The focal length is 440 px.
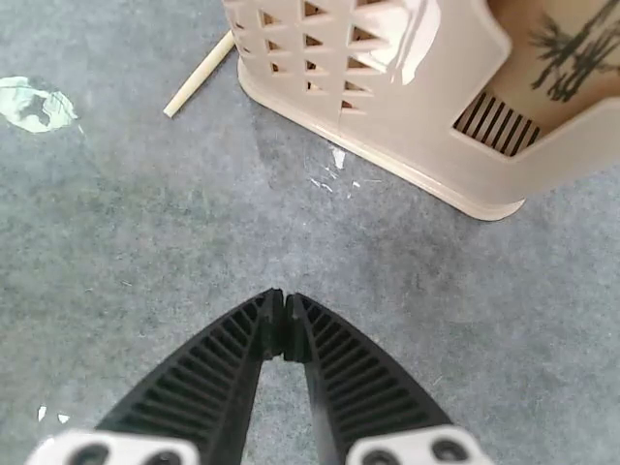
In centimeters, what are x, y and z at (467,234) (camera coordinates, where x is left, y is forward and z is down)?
(-6.6, 19.5, 0.1)

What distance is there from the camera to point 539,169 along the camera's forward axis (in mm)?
138

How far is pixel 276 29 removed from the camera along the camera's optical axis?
13.9 cm

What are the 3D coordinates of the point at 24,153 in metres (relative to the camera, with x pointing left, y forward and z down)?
(0.133, 0.197, -0.036)

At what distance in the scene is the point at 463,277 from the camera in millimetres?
192

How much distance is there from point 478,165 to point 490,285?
6.3cm

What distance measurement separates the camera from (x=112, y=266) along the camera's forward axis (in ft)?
0.62

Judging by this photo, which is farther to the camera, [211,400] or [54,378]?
[54,378]

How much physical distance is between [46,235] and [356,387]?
0.540 ft

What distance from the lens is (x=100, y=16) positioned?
0.21 meters

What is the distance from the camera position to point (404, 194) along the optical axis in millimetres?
197

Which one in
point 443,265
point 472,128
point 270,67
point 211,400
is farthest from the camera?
point 443,265

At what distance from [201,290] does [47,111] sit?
10.9 cm

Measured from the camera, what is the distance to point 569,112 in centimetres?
11.2

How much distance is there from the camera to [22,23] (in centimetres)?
20.6

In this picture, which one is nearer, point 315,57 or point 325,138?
point 315,57

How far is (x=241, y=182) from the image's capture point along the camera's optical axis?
19.7cm

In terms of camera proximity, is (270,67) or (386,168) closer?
(270,67)

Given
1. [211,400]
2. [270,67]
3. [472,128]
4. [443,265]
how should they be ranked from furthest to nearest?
[443,265] → [270,67] → [472,128] → [211,400]

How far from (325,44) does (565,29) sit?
0.218ft

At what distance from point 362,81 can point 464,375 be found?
0.418 ft

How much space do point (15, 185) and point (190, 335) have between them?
10.4cm

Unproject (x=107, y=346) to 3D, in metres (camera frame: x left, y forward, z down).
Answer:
(0.090, 0.186, 0.048)
